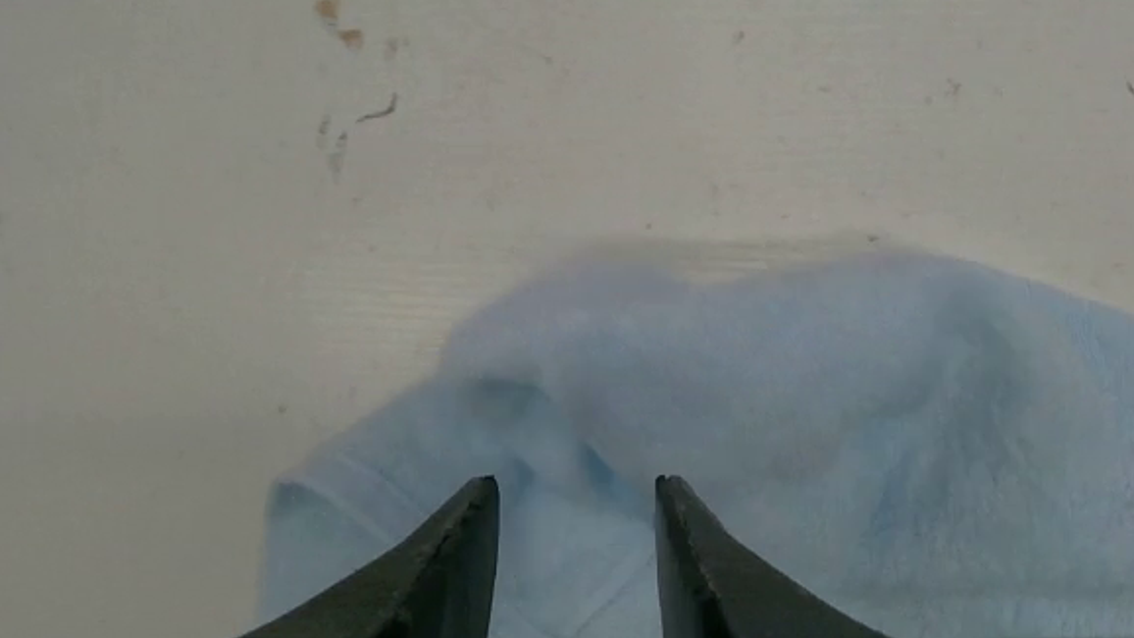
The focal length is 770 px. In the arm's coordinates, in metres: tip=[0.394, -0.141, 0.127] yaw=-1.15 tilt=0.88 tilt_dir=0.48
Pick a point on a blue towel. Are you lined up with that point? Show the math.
Blue towel: at (976, 454)
Where the gripper would land if it went straight down: (613, 444)
Gap right in the image ~ 0.121 m
Gap up in the image ~ -0.003 m
Image right, in the arm's axes = (cos(yaw), sin(yaw)) = (cos(-1.15), sin(-1.15)) = (0.408, -0.913)
Image up, in the arm's axes = (-sin(yaw), cos(yaw)) = (0.913, 0.408)
Move = gap right * image right + gap up * image up = 0.121 * (0.408, -0.913) + (-0.003) * (0.913, 0.408) = (0.047, -0.112) m
Target = tip + move = (0.394, -0.141) + (0.047, -0.112) = (0.441, -0.253) m
Distance to move = sqrt(0.047**2 + (-0.112)**2) = 0.121 m
Lined up (within 0.02 m)? 0.121 >= 0.02, so no
